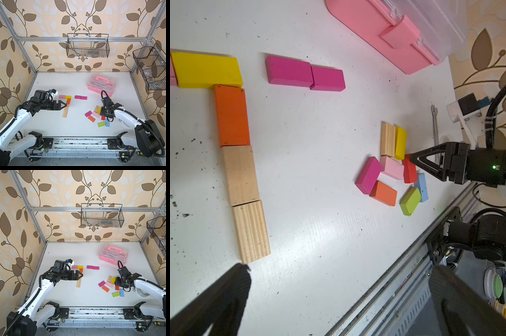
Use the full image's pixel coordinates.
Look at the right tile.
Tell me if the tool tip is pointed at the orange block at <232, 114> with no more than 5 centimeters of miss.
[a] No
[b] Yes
a
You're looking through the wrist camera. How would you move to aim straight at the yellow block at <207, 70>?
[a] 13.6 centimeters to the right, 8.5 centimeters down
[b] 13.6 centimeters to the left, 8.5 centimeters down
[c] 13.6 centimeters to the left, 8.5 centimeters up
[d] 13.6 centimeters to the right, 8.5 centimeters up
c
